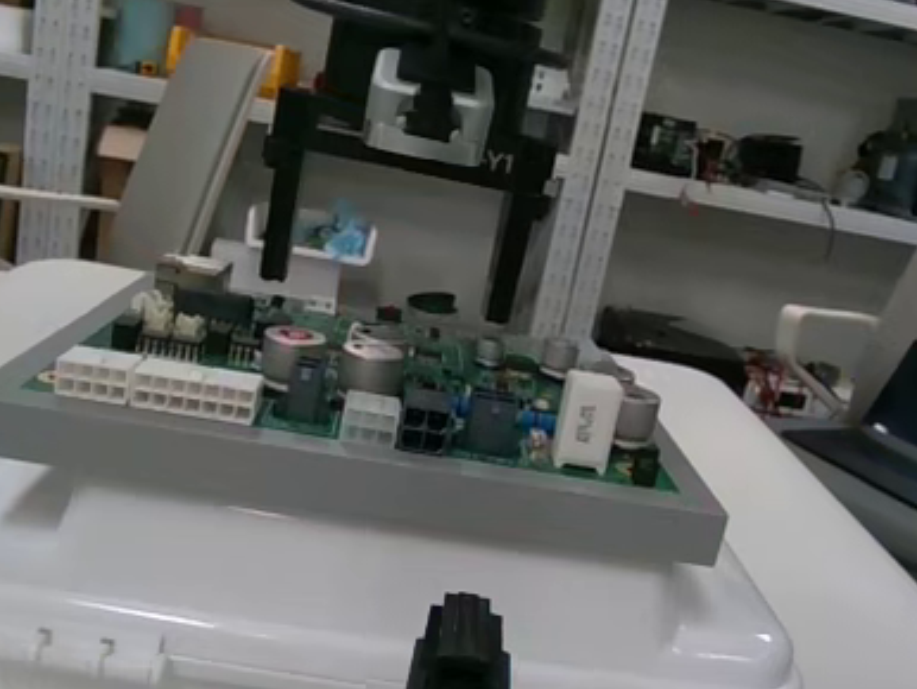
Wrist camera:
The breadth of the white multi-pin connector seen at (86, 374) is about 1.9 cm.
